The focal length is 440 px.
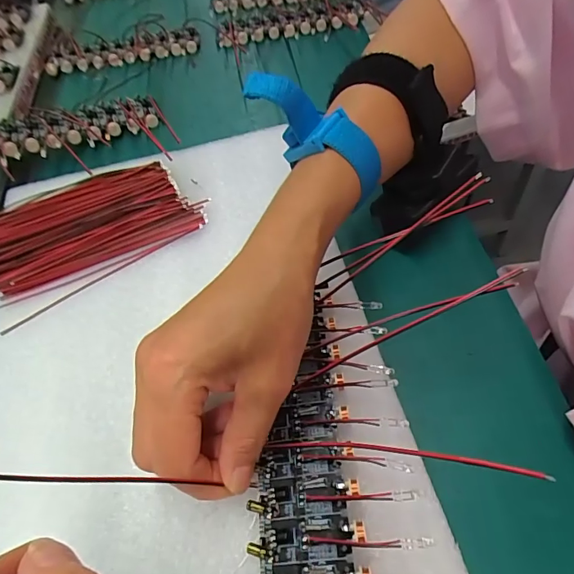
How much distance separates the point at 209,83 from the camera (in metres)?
0.42

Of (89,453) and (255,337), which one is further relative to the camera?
(89,453)

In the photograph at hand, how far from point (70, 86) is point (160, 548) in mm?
426

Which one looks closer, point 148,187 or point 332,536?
point 332,536

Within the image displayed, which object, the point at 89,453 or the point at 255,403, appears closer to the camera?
the point at 255,403

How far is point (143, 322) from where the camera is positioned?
251 millimetres

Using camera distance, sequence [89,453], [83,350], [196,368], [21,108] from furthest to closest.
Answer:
[21,108] > [83,350] > [89,453] > [196,368]

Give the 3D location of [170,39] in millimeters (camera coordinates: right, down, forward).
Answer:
(-121, -257, 460)

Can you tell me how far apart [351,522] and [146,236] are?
0.20 m

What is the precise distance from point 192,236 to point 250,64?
0.751 feet

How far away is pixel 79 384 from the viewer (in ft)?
0.77

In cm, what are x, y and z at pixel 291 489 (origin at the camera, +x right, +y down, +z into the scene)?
(0.2, 8.6, 18.9)

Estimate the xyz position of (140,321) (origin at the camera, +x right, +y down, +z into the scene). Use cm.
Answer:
(-8.3, 1.9, 25.2)

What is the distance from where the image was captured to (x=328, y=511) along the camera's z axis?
18.1 centimetres

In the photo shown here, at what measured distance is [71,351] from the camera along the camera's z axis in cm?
24.8

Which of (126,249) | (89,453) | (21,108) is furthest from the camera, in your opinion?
(21,108)

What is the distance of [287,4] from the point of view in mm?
488

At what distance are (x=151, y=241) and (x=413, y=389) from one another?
0.598 ft

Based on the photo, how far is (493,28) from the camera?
0.23 m

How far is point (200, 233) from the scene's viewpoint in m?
0.28

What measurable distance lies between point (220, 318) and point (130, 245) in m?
0.15

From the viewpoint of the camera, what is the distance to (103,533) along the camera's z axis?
0.19 m
